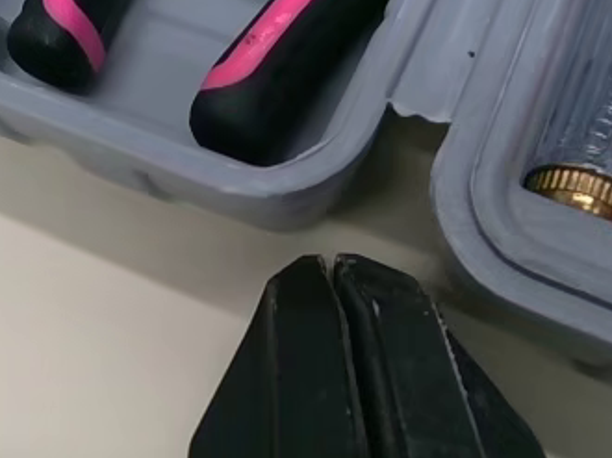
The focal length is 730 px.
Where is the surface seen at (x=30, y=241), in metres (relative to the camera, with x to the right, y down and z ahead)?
(-0.040, 0.002, 0.104)

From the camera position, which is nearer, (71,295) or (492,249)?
(492,249)

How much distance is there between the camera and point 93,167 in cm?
10.2

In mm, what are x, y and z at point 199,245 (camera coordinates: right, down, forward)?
(-15, 2, 103)

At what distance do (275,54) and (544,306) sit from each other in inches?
1.74

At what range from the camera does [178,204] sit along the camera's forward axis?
106 millimetres

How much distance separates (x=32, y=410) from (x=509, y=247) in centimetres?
6.5

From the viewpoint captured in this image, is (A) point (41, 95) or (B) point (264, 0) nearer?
(A) point (41, 95)

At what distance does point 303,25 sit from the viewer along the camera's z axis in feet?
0.306

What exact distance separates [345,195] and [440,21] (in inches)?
1.09

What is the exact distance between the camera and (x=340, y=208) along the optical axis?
0.105 m

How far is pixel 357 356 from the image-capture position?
78 millimetres

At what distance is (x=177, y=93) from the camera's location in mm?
107

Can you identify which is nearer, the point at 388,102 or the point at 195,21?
the point at 388,102

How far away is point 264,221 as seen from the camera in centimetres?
9.5

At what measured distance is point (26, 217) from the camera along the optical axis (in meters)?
0.106

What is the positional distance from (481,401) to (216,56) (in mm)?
64

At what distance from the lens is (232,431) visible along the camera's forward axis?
0.218ft

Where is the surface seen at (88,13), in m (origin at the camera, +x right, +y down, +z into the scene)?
(-0.031, -0.030, 0.100)

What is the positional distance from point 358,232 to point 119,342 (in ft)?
0.119

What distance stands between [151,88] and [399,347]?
56 millimetres
